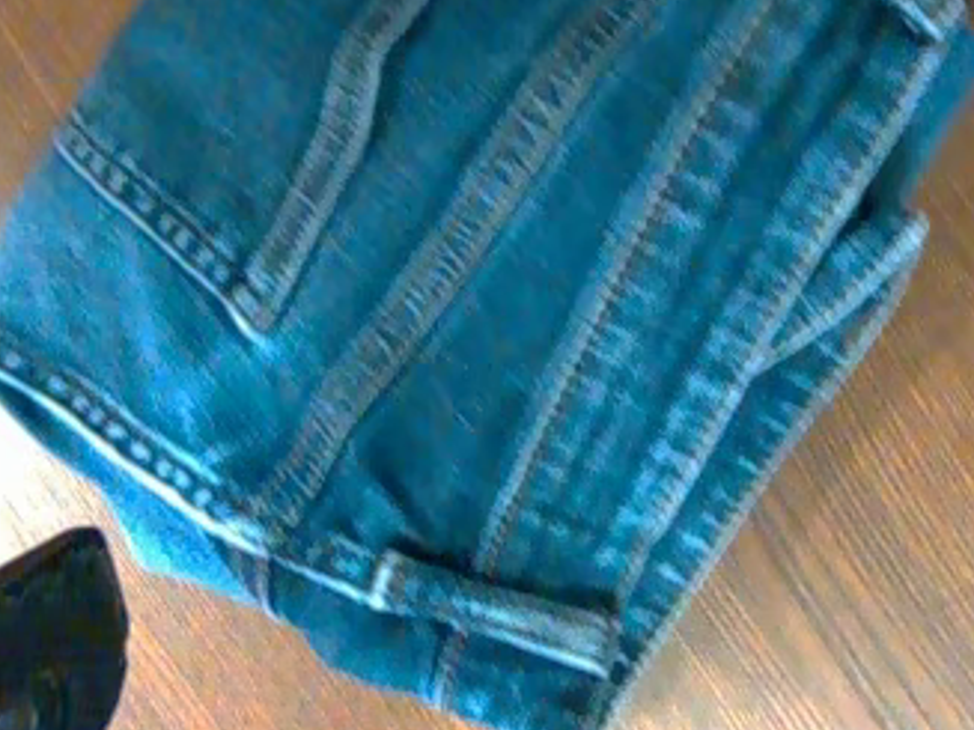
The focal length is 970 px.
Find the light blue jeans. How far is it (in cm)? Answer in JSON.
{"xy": [427, 302], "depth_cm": 23.5}
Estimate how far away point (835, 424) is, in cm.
26.9
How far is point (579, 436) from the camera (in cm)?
23.1
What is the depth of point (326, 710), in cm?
29.9
